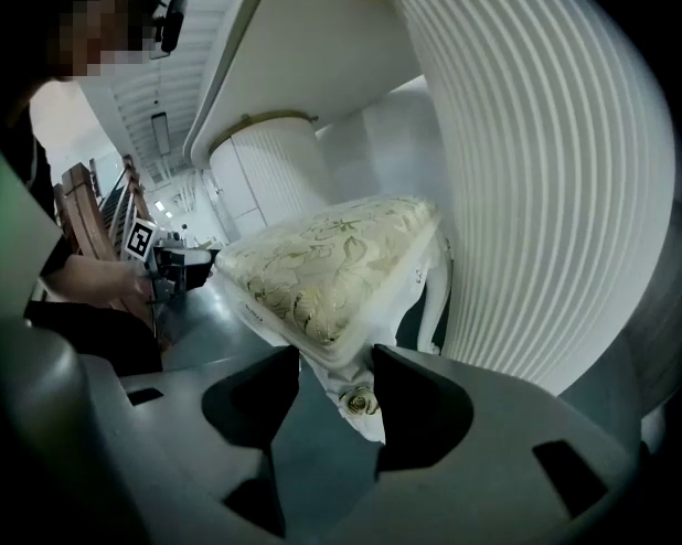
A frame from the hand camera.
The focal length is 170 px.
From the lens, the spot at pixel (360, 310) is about 88 millimeters away.
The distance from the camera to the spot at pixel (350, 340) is 82 millimeters.
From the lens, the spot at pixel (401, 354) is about 71 millimeters away.
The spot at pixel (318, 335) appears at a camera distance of 78 millimeters.
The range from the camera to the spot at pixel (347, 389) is 87 millimeters.
